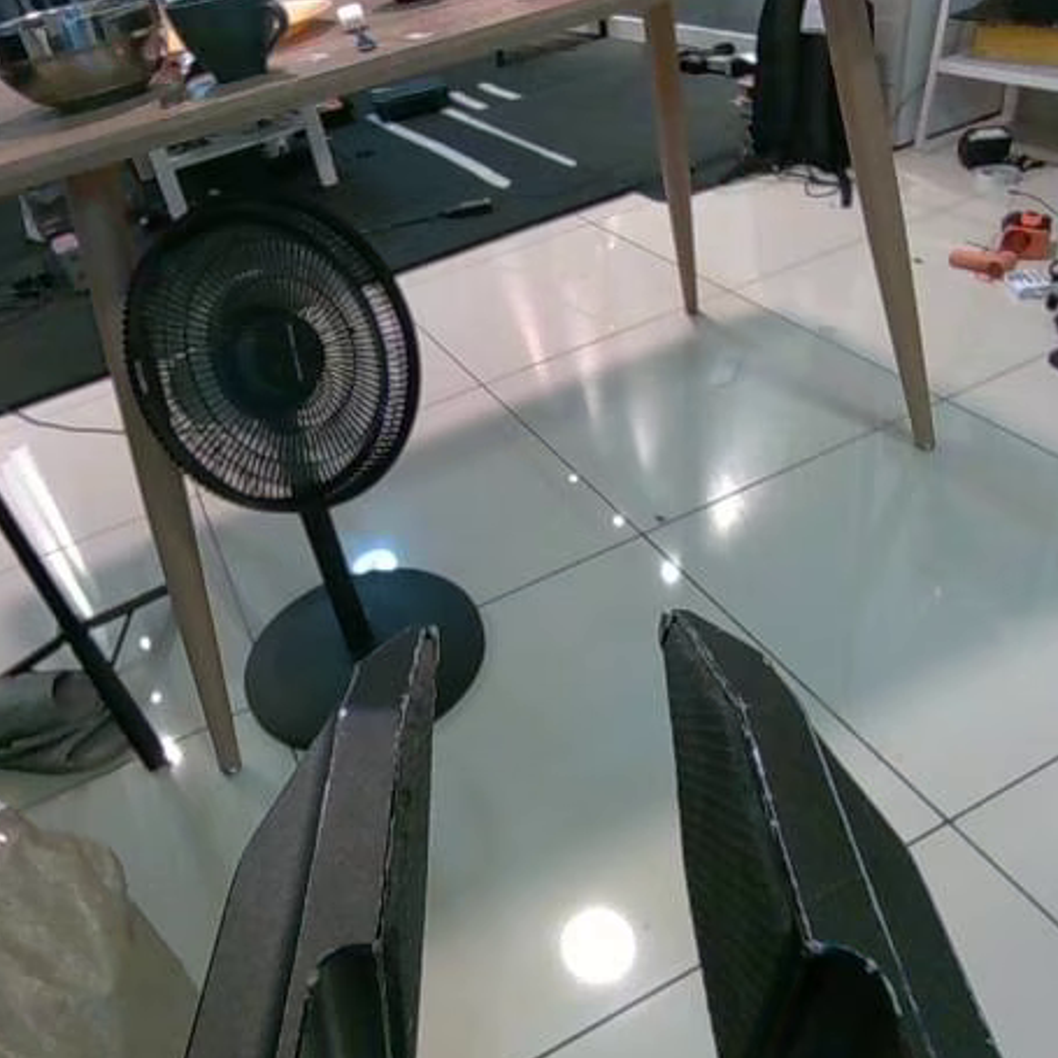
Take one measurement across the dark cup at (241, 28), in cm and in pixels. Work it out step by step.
Physical size ~ 8.5 cm
Edge pixels: (188, 49), (284, 13)
Size in pixels = sqrt((284 - 188)**2 + (49 - 13)**2) = 103 px
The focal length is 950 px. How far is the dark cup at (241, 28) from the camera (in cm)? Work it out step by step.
Distance = focal length * physical size / size in pixels = 950 * 8.5 / 103 = 78.4 cm
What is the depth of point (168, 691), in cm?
122.0
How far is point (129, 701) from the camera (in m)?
1.139
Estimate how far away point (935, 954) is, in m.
0.067
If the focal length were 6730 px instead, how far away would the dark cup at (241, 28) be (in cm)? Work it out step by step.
Distance = focal length * physical size / size in pixels = 6730 * 8.5 / 103 = 555.4 cm
